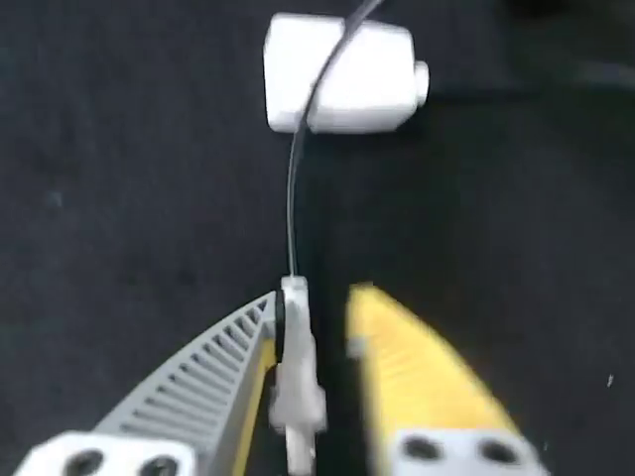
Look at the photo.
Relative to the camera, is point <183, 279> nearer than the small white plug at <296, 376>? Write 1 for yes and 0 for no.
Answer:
0
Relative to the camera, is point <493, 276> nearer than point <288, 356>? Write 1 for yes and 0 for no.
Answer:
0
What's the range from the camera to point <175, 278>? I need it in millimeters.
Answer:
148 mm.
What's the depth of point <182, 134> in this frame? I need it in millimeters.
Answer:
160 mm.
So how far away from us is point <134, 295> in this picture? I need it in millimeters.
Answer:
145 mm.
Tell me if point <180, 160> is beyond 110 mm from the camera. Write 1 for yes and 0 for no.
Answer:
1
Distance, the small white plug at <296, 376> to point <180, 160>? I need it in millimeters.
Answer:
85 mm.
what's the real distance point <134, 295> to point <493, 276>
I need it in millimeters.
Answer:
126 mm.
